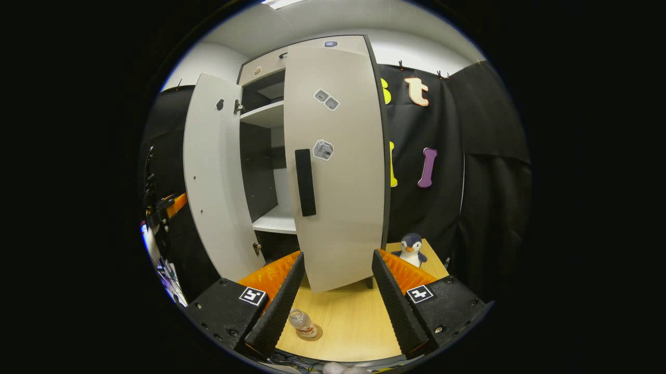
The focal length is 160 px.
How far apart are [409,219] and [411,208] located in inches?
3.59

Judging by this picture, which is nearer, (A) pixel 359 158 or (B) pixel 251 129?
(A) pixel 359 158

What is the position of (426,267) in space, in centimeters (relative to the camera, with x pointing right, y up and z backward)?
(43.3, -36.1, -56.2)

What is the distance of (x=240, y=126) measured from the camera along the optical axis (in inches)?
16.36

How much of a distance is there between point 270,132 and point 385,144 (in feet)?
1.670

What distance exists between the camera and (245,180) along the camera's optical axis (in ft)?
1.601

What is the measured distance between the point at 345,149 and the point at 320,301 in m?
0.582

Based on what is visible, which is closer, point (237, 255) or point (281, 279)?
point (281, 279)

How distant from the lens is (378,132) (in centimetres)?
35.1

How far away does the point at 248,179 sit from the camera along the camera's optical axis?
19.98 inches

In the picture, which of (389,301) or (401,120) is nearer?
(389,301)

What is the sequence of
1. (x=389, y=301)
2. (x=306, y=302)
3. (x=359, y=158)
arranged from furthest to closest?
(x=306, y=302)
(x=359, y=158)
(x=389, y=301)

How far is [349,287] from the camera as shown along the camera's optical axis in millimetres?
534

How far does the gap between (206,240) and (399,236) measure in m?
1.072

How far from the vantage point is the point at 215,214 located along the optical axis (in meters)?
0.360

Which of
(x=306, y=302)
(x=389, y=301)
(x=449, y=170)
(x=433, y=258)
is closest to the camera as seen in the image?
(x=389, y=301)

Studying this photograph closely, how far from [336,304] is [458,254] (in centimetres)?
107.7

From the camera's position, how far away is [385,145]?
37.0 centimetres

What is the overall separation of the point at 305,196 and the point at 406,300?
28.4 cm

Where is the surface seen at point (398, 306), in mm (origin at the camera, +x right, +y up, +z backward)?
(40, -73, -65)

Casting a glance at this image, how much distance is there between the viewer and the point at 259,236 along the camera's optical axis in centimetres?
55.2

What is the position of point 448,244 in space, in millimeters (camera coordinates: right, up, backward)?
(928, -412, -948)

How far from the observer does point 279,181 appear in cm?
67.2
